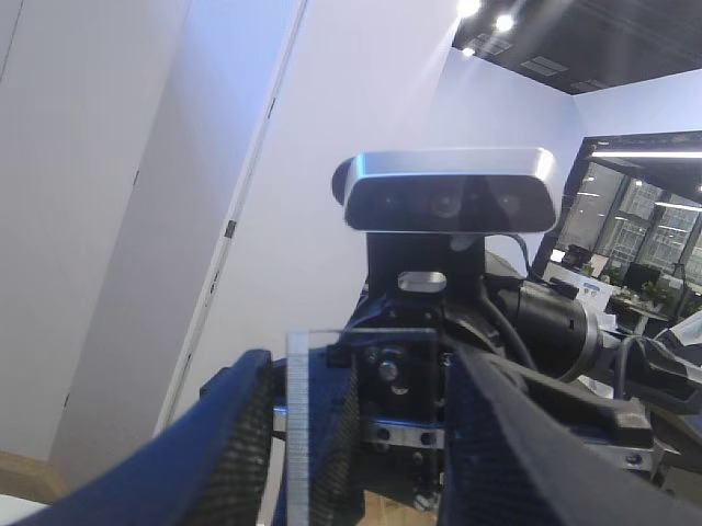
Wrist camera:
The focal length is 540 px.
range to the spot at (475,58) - 4.1m
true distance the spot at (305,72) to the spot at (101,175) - 0.7m
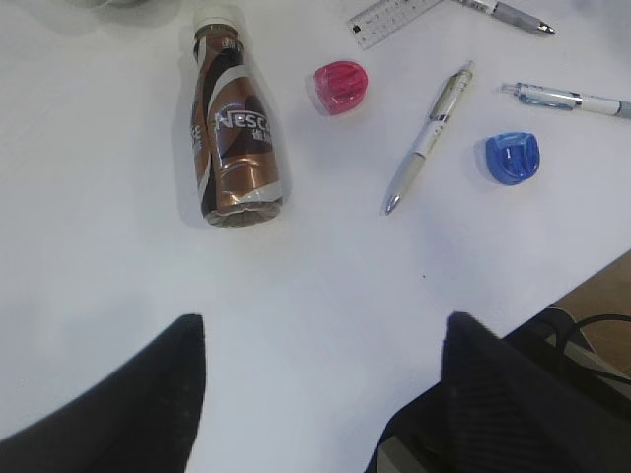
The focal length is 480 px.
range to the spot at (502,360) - 0.1m
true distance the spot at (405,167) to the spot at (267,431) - 0.2m
